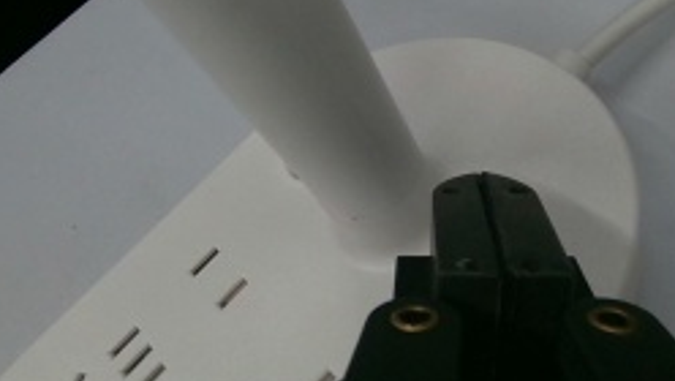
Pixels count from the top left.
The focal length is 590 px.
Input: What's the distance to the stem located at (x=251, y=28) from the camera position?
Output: ~7.7 centimeters
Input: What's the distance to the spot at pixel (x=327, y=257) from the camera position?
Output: ~13.0 centimeters
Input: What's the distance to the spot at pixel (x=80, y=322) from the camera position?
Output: ~15.0 centimeters
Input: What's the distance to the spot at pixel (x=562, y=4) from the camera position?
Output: ~18.1 centimeters
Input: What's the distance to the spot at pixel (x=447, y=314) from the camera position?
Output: ~6.9 centimeters
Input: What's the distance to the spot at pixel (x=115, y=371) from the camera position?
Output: ~13.8 centimeters
